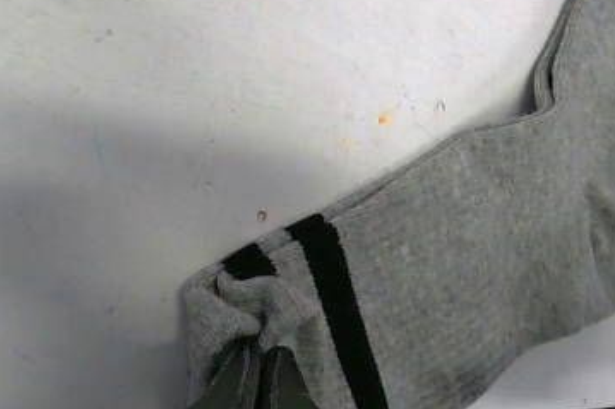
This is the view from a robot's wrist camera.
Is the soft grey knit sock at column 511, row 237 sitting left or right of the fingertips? Looks like right.
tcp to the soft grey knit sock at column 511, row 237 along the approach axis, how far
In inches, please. I'd say 2.4 inches.
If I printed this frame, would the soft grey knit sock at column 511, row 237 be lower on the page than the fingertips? No.
